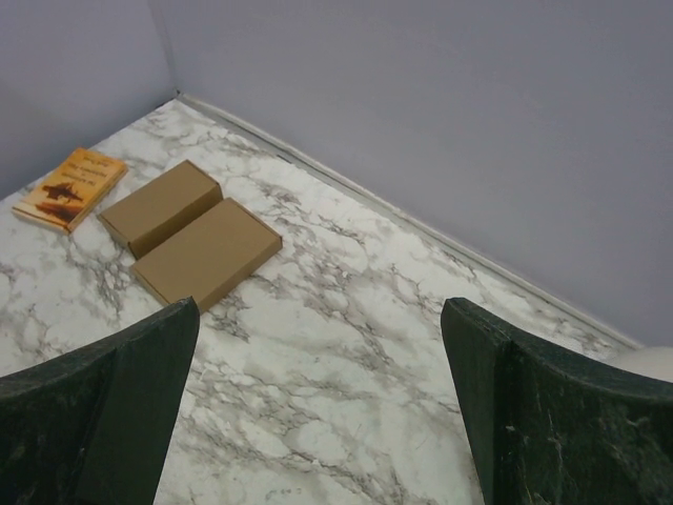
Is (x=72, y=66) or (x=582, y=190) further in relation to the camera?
(x=72, y=66)

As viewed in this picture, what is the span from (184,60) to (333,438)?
82.2cm

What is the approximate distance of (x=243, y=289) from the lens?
654mm

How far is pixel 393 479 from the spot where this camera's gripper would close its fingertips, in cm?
44.5

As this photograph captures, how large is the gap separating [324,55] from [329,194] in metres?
0.240

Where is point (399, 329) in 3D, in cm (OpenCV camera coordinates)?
(9.1, 11.3, 62.2)

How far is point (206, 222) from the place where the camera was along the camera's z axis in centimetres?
68.9

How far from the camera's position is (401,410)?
0.553m

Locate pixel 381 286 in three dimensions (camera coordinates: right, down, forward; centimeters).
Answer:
(6.8, 5.2, 66.5)

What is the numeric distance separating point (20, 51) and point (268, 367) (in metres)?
0.682

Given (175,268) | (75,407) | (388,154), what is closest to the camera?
(75,407)

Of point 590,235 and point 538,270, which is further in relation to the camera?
point 538,270

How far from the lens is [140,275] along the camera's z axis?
0.629 metres

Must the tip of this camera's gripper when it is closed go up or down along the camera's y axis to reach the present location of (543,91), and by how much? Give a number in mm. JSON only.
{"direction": "up", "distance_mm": 210}

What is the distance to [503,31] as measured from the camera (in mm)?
465

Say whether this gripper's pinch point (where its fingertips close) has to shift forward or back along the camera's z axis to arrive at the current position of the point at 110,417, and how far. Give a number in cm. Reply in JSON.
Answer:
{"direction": "back", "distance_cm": 5.9}

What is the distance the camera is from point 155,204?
26.90 inches

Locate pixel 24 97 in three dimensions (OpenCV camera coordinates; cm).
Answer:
(-56.5, -28.3, 73.7)

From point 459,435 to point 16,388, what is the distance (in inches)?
21.85

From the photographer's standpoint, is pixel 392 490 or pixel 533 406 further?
pixel 392 490

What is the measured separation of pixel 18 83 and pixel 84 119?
131 mm

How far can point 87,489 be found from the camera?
0.270 ft

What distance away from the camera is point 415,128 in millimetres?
630

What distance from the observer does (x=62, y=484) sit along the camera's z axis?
0.075 metres

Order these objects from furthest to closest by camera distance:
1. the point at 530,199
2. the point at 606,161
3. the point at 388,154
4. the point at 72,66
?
the point at 72,66 → the point at 388,154 → the point at 530,199 → the point at 606,161

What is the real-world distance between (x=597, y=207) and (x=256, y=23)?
60.0 cm

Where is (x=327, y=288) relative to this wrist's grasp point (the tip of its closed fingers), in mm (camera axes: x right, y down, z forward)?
(-11, 36, 511)
